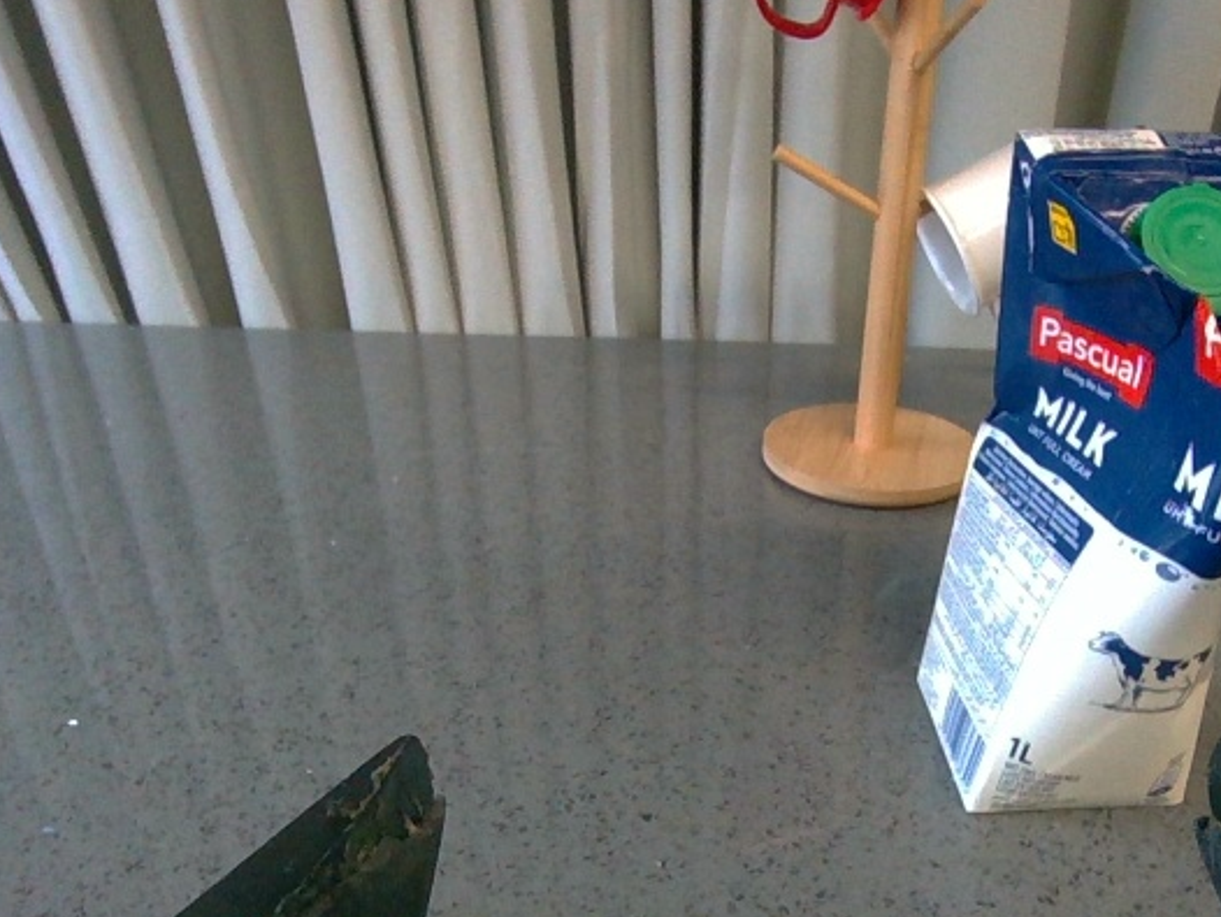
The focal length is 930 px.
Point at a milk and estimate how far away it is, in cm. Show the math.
Position in the image: (1106, 472)
Edge pixels: (1055, 805), (1176, 134)
Apparent span = √((1176 - 1055)² + (805 - 134)²) = 682 px
True span ≈ 19.9 cm
Depth = focal length · true span / apparent span = 930 · 19.9 / 682 = 27.1 cm
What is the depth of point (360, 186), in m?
0.69
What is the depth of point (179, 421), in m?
0.58
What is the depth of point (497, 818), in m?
0.29
